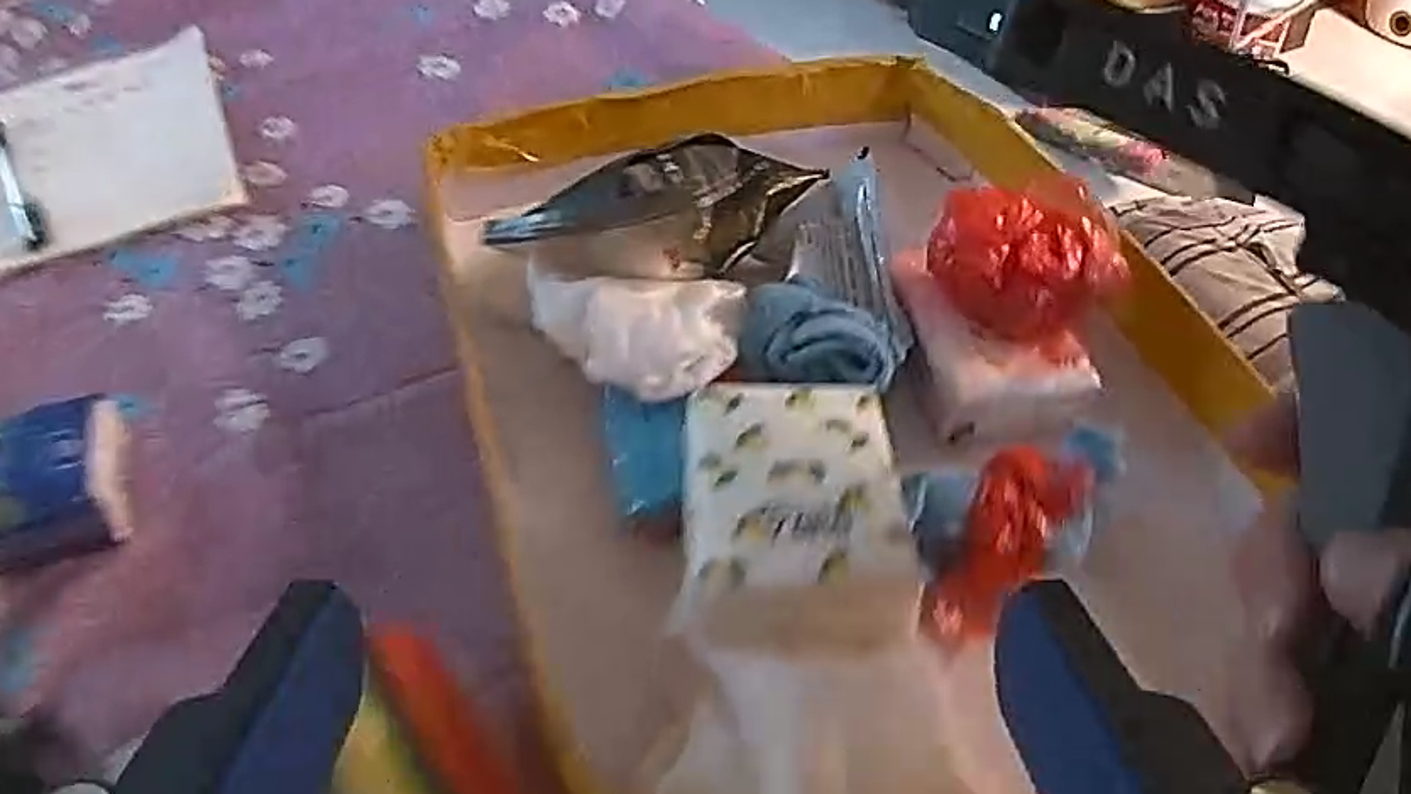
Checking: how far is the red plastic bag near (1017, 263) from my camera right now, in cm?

roughly 32.0 cm

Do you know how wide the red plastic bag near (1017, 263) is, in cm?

roughly 4.9 cm

